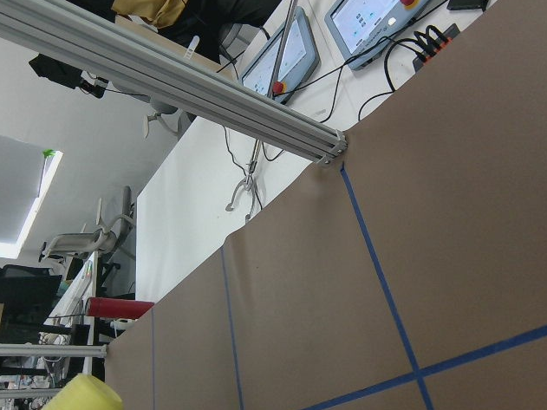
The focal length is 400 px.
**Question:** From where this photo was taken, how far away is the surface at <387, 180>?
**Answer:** 0.621 metres

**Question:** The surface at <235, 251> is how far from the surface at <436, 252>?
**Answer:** 0.488 metres

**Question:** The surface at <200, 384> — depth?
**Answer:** 0.914 metres

